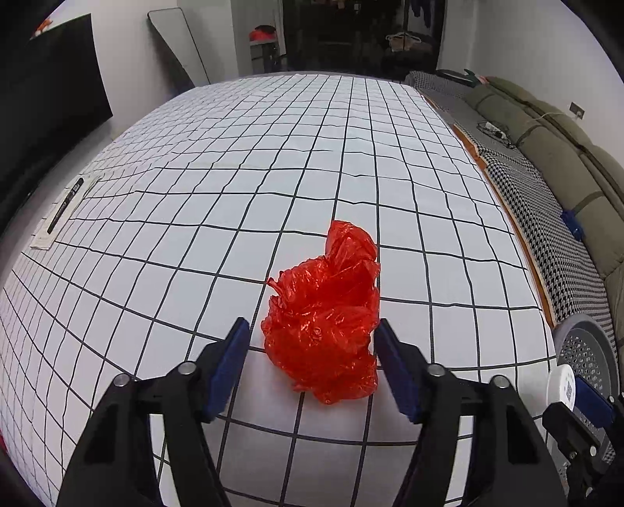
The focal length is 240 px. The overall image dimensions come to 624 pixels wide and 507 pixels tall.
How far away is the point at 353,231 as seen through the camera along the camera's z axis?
0.326 feet

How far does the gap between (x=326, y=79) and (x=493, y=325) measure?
2.444ft

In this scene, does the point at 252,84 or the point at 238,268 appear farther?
the point at 252,84

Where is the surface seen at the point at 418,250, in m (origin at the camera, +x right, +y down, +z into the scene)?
(0.086, -0.009, 0.180)

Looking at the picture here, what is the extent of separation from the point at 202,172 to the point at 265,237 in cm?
14.5

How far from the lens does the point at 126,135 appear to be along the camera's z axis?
0.43 metres

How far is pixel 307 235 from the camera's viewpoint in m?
0.19

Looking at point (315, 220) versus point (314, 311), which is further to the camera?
point (315, 220)

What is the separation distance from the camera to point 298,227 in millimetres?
195

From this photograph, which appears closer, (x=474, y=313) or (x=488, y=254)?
(x=474, y=313)

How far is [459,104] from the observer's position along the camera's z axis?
1621 mm

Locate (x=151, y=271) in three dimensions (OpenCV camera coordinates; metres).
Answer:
(-0.138, 0.009, 0.172)

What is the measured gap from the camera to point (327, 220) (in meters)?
0.20

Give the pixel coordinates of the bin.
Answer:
(585, 347)

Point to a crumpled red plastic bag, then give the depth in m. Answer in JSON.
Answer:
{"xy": [326, 312], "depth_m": 0.085}

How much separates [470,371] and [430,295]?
0.205ft

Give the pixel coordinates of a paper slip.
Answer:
(44, 240)

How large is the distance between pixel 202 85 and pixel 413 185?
7.625 ft

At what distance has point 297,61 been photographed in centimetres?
251.0

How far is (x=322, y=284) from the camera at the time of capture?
0.09 metres

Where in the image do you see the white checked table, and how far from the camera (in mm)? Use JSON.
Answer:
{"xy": [273, 163], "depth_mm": 257}
